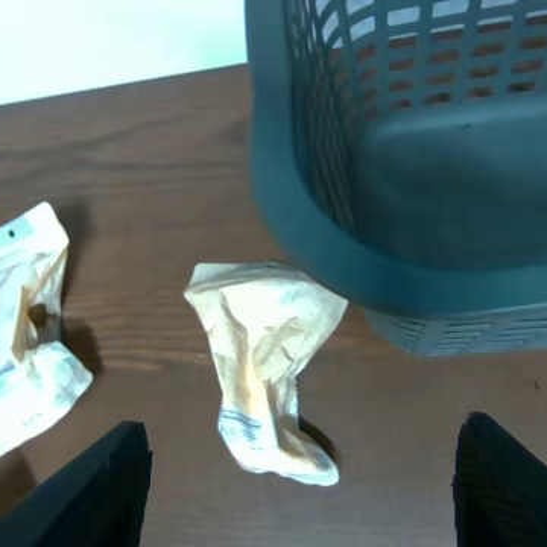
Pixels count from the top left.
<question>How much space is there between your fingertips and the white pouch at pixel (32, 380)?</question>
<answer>37.7 cm.</answer>
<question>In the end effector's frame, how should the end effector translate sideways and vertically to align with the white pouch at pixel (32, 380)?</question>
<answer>19.9 cm to the left, 18.8 cm down.</answer>
